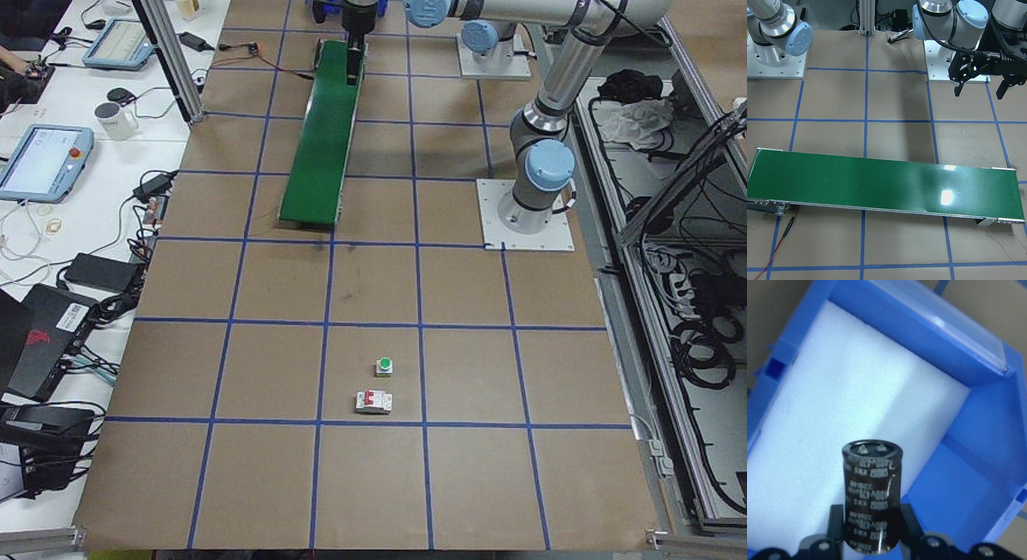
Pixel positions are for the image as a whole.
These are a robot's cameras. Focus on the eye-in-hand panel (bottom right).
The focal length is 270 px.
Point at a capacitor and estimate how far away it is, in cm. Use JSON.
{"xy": [871, 495], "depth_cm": 13.0}
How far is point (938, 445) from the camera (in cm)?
32.7
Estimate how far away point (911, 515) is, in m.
0.134
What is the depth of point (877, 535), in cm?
13.2
